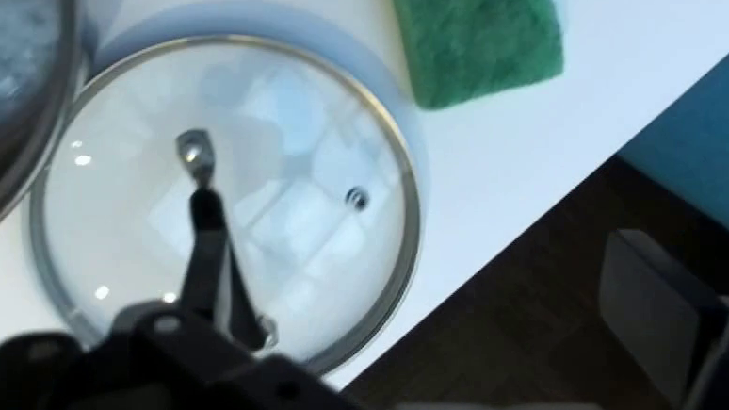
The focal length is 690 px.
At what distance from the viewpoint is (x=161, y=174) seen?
0.285m

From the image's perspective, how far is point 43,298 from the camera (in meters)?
0.292

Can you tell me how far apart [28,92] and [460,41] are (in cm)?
17.3

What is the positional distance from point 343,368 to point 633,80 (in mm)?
185

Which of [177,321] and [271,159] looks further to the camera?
[271,159]

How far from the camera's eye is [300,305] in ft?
1.053

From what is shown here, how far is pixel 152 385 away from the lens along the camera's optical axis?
0.109 metres

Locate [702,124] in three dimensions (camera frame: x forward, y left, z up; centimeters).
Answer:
(56.3, -25.7, 6.2)

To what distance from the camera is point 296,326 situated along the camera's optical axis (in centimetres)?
32.5

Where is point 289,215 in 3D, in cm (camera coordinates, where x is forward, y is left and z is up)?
(30.4, 3.3, -0.5)

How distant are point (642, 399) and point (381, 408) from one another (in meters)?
0.441

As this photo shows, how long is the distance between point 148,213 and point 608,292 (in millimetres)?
194

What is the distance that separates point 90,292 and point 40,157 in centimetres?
12.6

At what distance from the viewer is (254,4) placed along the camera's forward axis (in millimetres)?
272

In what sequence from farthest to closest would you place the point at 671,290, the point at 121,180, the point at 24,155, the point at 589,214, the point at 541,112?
the point at 589,214, the point at 541,112, the point at 121,180, the point at 24,155, the point at 671,290

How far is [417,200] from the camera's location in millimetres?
307

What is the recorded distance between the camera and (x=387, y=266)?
1.062ft

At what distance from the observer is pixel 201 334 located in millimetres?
112

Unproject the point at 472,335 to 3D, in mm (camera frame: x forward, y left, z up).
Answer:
(1098, -162, -199)

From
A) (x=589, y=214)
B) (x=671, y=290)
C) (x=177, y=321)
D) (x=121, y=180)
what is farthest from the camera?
(x=589, y=214)

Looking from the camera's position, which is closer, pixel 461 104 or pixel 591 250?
pixel 461 104

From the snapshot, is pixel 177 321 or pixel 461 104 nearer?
pixel 177 321

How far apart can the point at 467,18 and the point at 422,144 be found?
5.8 cm
